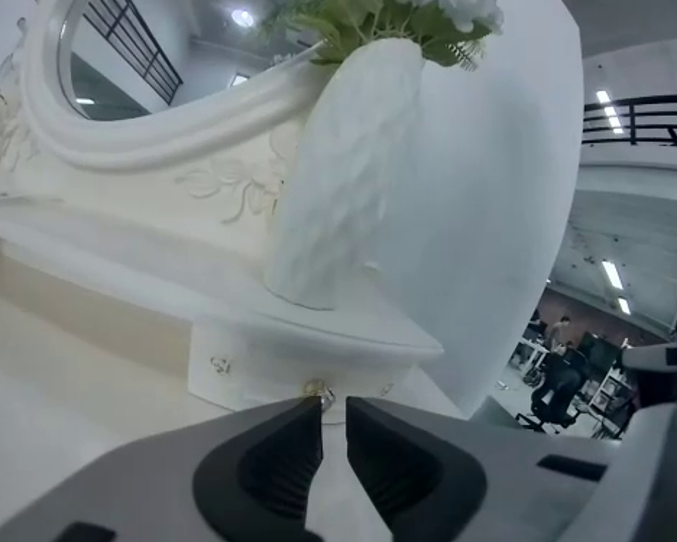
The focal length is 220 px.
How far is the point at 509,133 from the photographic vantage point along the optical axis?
0.314 m

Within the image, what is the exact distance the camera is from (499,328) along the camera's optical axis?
0.416 metres

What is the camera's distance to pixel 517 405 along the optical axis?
2.222 m

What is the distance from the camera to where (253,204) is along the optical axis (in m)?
0.211

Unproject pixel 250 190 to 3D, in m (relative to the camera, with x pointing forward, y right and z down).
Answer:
(0.207, -0.087, -0.083)

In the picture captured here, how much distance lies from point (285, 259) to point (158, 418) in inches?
4.94

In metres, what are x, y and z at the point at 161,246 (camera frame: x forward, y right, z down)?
(0.145, -0.139, -0.022)

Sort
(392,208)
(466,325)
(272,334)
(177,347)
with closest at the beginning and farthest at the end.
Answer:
(272,334), (177,347), (392,208), (466,325)

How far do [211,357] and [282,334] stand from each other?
4.9 cm

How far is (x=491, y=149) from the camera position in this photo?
0.313 meters

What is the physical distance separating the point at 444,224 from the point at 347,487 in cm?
34.4

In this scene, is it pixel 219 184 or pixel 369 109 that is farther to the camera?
pixel 219 184

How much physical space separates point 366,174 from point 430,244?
0.788ft

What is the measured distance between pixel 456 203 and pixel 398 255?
13.1 centimetres

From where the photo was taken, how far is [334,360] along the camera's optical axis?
0.406ft

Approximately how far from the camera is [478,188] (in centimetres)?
32.3

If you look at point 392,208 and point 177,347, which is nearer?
point 177,347

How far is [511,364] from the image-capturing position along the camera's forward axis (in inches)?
123.97

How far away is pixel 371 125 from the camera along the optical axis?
0.113 m

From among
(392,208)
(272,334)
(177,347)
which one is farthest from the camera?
(392,208)

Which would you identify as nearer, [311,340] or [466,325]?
[311,340]

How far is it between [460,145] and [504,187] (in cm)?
12.4

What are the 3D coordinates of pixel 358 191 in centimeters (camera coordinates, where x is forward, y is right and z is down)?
(12.0, 1.1, -4.5)
